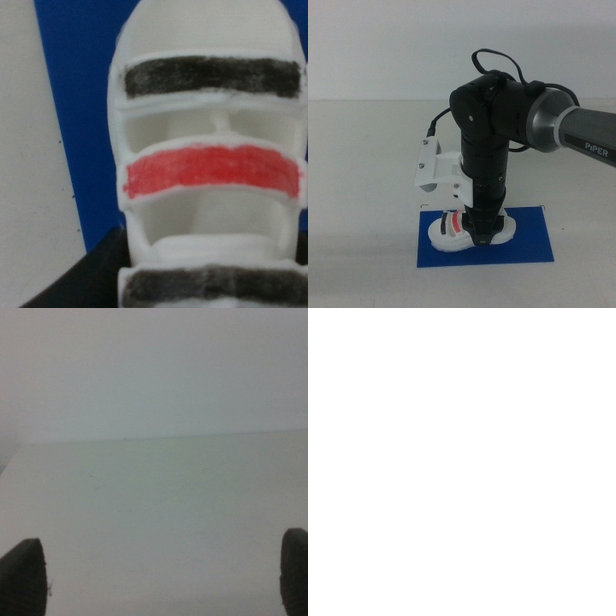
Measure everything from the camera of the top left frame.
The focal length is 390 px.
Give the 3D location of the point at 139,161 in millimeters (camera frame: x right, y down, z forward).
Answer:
(-3, 2, 92)

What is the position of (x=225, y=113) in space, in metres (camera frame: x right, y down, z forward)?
(0.016, -0.009, 0.088)

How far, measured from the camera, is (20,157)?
13.7 cm

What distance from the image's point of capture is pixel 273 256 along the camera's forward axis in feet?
0.282

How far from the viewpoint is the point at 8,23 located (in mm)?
125

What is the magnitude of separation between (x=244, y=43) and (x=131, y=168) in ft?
0.131

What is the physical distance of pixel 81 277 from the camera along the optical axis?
3.48 inches

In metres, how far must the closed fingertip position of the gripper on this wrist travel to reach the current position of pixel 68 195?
0.055

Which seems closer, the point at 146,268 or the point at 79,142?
the point at 146,268

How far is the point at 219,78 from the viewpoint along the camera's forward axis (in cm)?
8.8

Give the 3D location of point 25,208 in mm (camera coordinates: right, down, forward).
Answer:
(-46, 20, 143)

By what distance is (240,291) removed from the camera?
7.8cm

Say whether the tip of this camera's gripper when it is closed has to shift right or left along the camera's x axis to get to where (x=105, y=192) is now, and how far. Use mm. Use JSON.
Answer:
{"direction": "left", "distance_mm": 34}

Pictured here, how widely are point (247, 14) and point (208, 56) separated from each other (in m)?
0.015

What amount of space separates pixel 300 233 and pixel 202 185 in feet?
0.135

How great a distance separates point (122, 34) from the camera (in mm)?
101

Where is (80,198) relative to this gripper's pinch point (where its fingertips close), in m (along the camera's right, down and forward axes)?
(-0.043, -0.017, 0.023)

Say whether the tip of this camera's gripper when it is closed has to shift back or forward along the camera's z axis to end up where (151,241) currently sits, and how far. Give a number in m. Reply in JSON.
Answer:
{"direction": "back", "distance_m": 0.026}

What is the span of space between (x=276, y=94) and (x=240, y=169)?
0.77 inches

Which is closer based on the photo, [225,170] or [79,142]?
[225,170]

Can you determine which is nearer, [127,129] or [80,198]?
[127,129]

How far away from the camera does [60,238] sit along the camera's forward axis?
14.5cm

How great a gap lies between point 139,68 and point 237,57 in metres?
0.023

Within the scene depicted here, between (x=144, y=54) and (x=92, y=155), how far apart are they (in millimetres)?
53

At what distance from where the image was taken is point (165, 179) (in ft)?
0.289
